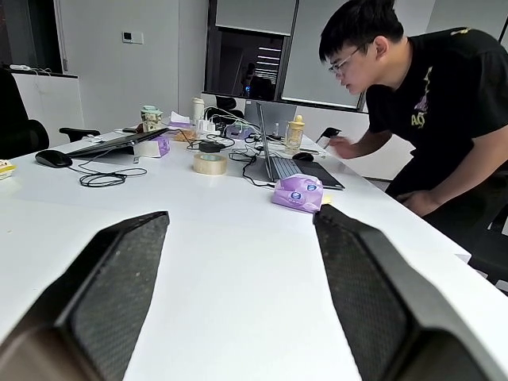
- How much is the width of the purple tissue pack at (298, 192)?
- 116 mm
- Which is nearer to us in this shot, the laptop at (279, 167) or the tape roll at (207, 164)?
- the tape roll
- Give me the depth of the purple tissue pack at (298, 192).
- 570 mm
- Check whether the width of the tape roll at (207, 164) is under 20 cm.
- yes
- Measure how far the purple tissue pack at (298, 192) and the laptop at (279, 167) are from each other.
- 338 mm
